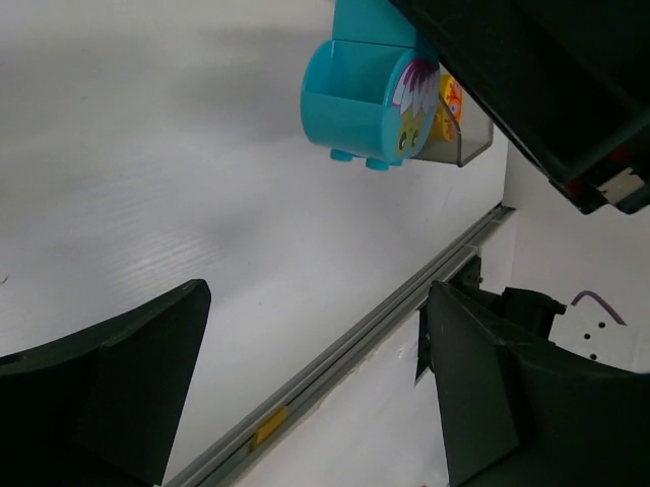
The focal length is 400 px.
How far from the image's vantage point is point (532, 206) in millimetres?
728

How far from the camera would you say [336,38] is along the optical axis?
13.8 cm

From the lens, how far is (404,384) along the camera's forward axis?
52.0cm

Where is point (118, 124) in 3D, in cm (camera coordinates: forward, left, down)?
(19.3, 10.1, -6.0)

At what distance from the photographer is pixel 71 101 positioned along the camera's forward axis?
0.576 ft

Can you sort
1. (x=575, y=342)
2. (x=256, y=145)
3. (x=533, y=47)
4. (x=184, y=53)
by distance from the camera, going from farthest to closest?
(x=575, y=342) > (x=256, y=145) > (x=184, y=53) > (x=533, y=47)

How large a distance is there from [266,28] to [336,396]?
12.63 inches

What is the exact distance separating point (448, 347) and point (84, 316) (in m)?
0.179

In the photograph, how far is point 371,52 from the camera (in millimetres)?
131

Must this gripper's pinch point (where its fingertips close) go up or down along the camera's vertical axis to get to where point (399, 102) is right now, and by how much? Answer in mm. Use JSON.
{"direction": "up", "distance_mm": 65}

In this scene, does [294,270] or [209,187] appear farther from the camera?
[294,270]

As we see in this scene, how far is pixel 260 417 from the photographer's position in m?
0.321

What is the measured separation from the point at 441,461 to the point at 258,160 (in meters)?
0.706

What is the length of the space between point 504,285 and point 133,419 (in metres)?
0.801

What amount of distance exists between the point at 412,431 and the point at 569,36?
58.2cm

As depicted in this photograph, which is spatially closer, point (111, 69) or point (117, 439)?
point (117, 439)

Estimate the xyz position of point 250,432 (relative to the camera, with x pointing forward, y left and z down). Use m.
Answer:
(0.315, 0.059, 0.148)

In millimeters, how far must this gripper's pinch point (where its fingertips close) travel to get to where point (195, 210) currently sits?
118

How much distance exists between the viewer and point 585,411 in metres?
0.050

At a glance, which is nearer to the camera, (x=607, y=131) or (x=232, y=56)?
(x=607, y=131)

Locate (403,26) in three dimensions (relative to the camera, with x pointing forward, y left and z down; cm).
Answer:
(12.9, -2.6, -7.2)

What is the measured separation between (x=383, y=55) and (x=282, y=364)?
26.1 centimetres

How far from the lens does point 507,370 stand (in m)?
0.073

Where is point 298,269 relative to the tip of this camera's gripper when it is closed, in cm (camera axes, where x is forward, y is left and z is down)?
(16.8, 1.5, 0.1)

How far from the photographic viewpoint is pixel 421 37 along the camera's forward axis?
0.132 meters

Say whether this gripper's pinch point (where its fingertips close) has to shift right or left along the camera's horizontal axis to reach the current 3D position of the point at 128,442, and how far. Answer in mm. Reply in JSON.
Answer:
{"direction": "left", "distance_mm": 40}

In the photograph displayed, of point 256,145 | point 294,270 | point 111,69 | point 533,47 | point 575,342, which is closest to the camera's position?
point 533,47
